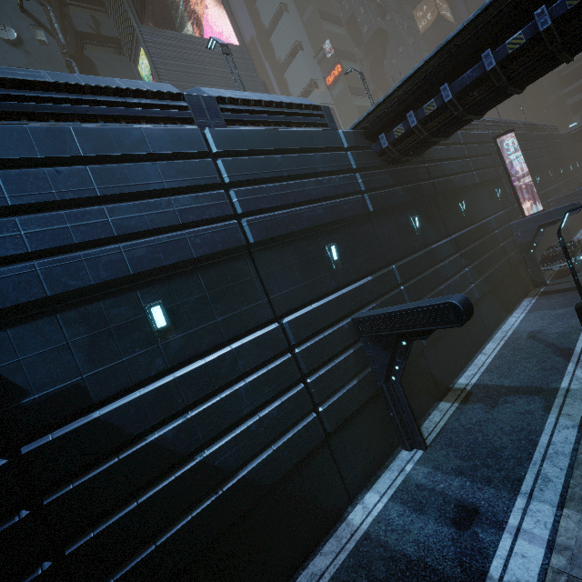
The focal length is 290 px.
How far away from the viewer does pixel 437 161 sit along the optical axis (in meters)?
16.6

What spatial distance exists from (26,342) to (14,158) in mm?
3627

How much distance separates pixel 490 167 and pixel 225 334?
2352 cm

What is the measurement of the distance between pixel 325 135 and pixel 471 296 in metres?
11.0

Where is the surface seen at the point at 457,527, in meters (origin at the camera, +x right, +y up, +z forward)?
(3.94, -5.59, 6.87)

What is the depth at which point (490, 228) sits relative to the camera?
730 inches

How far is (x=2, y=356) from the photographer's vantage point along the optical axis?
523cm

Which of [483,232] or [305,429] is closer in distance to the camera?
[305,429]

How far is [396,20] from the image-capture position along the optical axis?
51.3m

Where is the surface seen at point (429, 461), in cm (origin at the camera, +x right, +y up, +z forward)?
(436, -536, 916)

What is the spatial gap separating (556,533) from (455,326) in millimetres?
4539

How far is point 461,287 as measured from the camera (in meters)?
14.8

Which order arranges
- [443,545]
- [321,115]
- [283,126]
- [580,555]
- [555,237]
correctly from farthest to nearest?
[555,237], [321,115], [283,126], [443,545], [580,555]

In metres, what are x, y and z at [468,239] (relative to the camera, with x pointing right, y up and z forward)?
(10.04, 2.90, 16.44)

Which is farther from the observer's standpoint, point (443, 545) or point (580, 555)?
point (443, 545)

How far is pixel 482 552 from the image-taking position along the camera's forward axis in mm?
6184

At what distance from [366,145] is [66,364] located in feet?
42.5

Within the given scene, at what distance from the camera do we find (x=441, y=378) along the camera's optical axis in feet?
41.2

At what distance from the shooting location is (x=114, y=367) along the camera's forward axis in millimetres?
6125

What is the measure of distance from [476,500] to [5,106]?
14203mm

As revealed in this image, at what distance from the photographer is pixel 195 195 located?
25.4 ft

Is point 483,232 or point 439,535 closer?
point 439,535

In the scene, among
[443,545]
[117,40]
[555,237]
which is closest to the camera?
[443,545]
